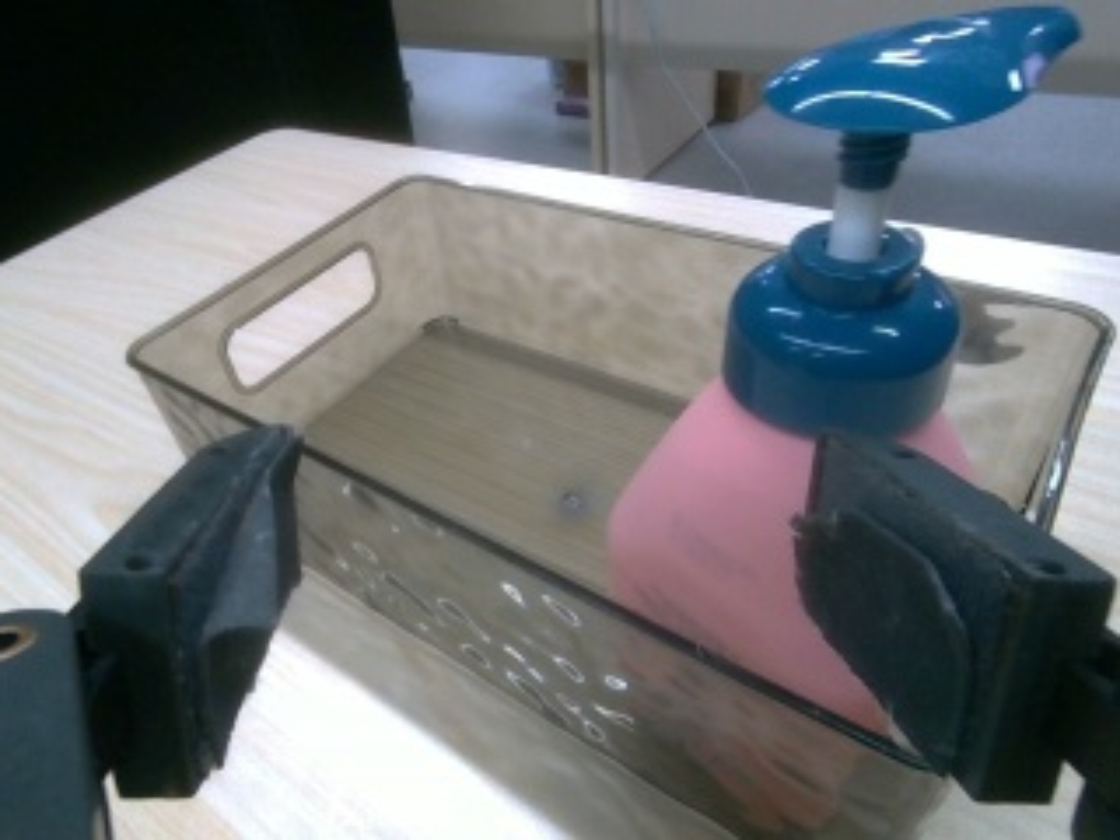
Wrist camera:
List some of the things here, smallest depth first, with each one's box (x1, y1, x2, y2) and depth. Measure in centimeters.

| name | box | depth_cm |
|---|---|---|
| pink pump bottle | [609, 133, 970, 732] | 12.3 |
| transparent brown plastic basket | [130, 178, 1113, 836] | 34.6 |

